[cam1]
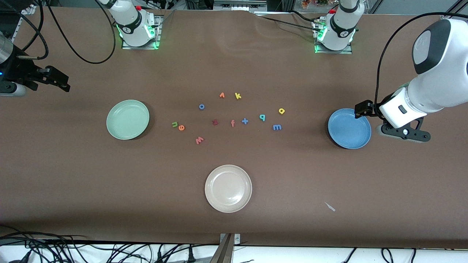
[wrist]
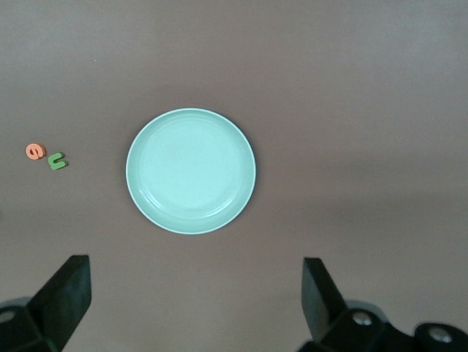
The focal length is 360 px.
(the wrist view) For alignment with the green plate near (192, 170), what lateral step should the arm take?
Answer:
left by 3.4 cm
